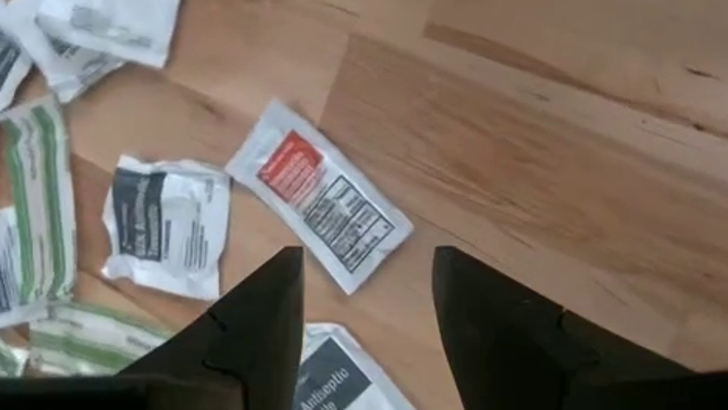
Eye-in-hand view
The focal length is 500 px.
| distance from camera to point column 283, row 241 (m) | 0.173 |
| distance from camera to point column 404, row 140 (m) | 0.158 |
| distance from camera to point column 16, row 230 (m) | 0.206 |
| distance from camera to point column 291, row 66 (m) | 0.166 |
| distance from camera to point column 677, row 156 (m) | 0.138 |
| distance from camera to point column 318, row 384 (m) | 0.171 |
